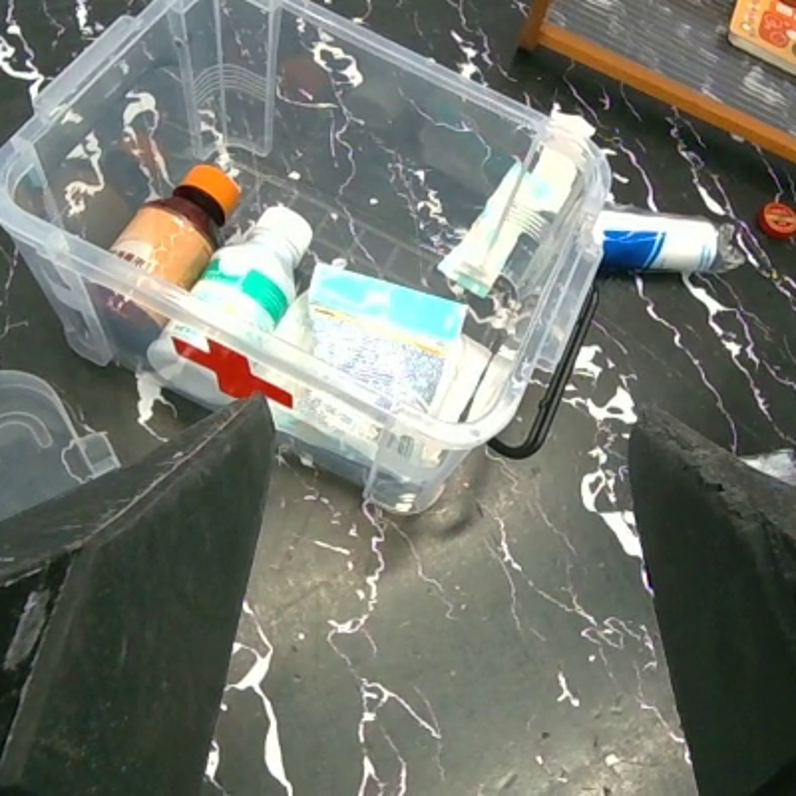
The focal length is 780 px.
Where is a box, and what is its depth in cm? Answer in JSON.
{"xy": [339, 128], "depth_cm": 40.8}
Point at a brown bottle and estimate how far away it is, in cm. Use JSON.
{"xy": [166, 239], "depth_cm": 37.2}
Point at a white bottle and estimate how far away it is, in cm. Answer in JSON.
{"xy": [245, 287], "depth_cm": 36.9}
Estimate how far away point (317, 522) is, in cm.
37.0
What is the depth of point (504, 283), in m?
0.46
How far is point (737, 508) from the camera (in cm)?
9.3
